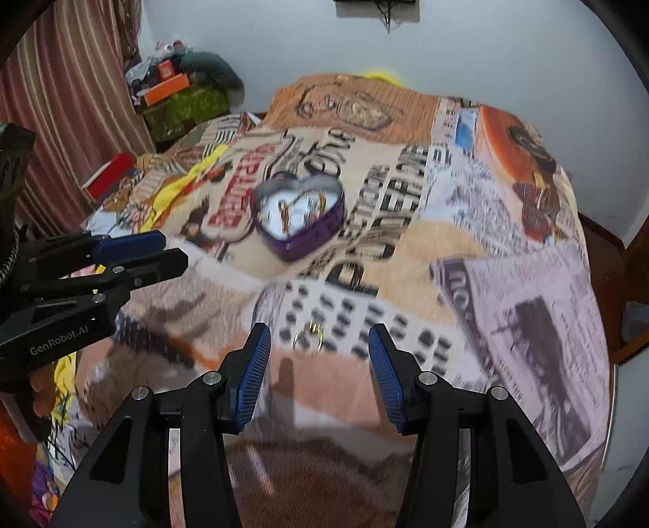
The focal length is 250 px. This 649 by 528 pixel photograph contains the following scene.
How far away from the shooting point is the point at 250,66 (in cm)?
116.2

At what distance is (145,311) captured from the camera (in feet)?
0.69

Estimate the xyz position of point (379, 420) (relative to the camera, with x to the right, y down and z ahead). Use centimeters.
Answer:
(3.5, 8.4, 11.8)

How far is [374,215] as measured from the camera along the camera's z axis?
0.27 m

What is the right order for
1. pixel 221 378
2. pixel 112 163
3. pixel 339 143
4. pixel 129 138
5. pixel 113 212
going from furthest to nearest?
pixel 129 138 > pixel 112 163 > pixel 113 212 > pixel 339 143 > pixel 221 378

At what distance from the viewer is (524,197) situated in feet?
1.14

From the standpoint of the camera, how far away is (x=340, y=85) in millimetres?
525

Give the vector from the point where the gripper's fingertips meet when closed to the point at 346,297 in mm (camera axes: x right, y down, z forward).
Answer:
(21, -16, 50)

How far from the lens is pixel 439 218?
22.0 centimetres

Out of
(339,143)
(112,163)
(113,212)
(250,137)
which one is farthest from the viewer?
(112,163)

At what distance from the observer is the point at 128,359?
0.559ft

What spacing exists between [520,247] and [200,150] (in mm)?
1052

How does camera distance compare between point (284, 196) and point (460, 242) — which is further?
point (284, 196)

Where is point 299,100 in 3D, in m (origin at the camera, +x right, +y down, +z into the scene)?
(-0.038, -0.391, 0.489)

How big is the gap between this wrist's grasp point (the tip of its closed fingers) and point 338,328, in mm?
40

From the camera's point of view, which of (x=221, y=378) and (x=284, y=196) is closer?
(x=221, y=378)

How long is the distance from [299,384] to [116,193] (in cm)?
100.9

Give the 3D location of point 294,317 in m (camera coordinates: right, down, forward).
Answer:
(-0.015, 0.034, 0.176)

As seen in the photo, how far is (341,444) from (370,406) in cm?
2.8

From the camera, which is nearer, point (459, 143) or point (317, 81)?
point (459, 143)

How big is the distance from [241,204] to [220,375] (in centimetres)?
26.1

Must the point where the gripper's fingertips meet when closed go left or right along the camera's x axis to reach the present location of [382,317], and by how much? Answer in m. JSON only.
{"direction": "right", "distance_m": 0.044}

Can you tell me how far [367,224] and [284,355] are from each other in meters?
0.17

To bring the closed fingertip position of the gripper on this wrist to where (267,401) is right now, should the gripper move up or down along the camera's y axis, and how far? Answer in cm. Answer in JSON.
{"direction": "down", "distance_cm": 4.2}

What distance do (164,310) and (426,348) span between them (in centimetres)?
22.9

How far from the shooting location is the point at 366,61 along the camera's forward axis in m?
0.96

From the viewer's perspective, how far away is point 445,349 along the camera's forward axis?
0.14 meters
